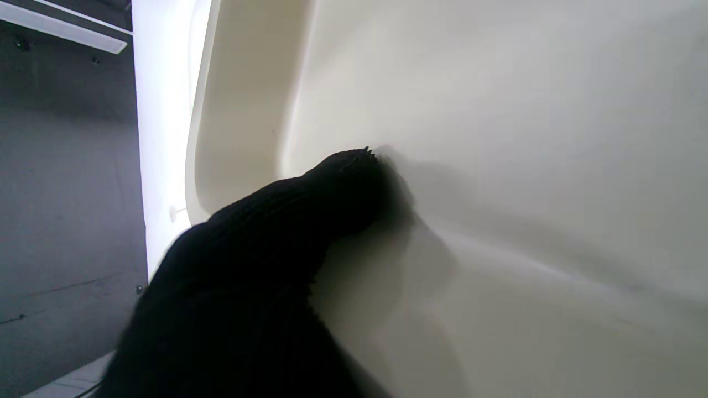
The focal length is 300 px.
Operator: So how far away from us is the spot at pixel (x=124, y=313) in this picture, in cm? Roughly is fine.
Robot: 241 cm
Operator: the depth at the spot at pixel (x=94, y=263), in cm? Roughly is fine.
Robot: 239 cm
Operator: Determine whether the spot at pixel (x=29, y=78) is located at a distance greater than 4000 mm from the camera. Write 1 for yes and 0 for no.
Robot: 0
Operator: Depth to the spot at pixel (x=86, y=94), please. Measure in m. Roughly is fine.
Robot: 2.76 m
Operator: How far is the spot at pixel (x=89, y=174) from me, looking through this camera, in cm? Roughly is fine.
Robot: 258 cm
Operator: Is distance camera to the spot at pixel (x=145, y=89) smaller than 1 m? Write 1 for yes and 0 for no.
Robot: 1
